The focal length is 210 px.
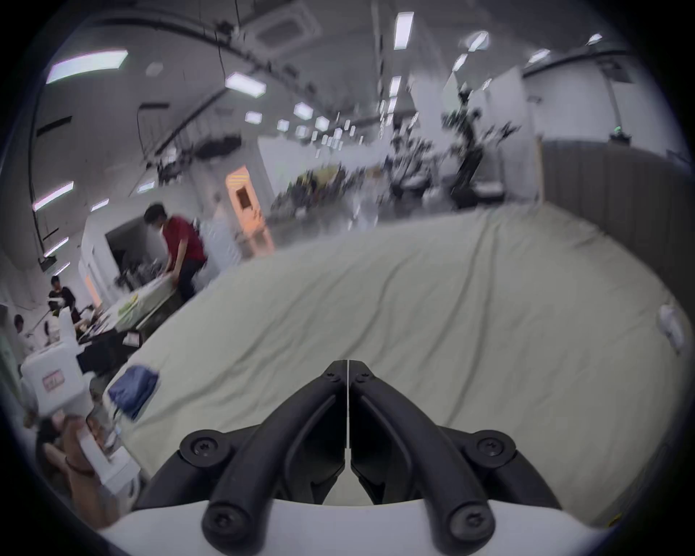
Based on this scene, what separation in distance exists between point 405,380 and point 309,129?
860.6 cm

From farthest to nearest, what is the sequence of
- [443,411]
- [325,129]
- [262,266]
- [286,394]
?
[325,129]
[262,266]
[286,394]
[443,411]

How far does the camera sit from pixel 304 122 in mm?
6275

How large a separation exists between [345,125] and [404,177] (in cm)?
462.5

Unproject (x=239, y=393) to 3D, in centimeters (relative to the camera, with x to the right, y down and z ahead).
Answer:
(-20.4, 21.7, 31.6)

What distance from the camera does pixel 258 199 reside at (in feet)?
22.388

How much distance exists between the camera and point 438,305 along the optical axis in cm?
38.9

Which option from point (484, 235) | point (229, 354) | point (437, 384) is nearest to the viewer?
point (437, 384)

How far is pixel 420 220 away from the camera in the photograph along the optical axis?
3.000 feet

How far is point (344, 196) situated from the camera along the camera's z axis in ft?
22.633

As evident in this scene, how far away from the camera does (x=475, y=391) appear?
218mm

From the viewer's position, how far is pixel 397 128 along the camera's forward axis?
3.176 m

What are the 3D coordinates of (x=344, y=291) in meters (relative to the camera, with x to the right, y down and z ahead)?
(-0.008, 0.033, 0.546)

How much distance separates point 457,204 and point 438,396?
8.198 feet

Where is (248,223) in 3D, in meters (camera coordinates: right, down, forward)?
(-3.940, -2.171, 7.387)

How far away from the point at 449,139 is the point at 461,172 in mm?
3715

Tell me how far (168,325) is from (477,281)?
3.913 ft

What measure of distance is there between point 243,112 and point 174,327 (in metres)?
8.856

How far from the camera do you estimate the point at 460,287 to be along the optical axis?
0.414 meters

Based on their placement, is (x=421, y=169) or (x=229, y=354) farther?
(x=421, y=169)

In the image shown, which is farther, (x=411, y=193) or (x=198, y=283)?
(x=411, y=193)

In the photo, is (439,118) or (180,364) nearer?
(180,364)

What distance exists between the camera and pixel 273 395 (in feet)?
0.997
